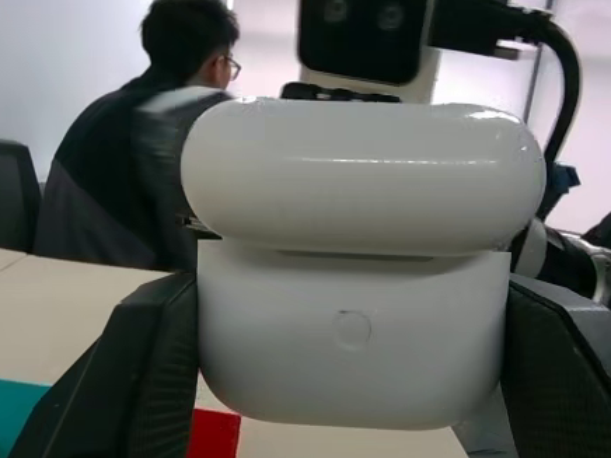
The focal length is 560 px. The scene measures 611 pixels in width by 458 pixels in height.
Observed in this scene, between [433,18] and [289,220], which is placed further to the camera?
[433,18]

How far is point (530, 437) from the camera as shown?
0.253ft

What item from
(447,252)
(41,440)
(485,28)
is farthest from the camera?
(485,28)

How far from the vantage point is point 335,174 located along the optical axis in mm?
77

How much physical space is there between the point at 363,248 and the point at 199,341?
0.031 metres

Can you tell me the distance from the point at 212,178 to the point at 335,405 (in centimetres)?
3.9

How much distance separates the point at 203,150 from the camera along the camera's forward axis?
0.266 feet

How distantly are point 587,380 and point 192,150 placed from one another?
2.41 inches

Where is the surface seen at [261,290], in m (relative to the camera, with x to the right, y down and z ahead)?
(-0.007, 0.010, 0.085)

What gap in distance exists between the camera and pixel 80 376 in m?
0.067

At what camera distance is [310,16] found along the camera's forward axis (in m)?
0.174

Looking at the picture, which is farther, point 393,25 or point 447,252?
point 393,25

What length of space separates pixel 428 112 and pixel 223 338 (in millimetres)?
47

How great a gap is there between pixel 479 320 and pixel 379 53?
4.44 inches

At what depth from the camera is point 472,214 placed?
0.252ft

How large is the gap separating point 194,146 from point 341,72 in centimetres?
10.5

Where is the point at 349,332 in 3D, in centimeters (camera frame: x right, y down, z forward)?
(0.7, 1.6, 8.4)

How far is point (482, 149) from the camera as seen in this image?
0.078 m

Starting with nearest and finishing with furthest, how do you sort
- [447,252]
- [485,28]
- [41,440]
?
[41,440] < [447,252] < [485,28]

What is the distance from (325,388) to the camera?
0.277 ft

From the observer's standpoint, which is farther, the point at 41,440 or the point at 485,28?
the point at 485,28

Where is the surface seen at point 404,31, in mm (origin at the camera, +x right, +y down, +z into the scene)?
(30, -60, 170)

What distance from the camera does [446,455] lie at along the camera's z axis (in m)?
0.322
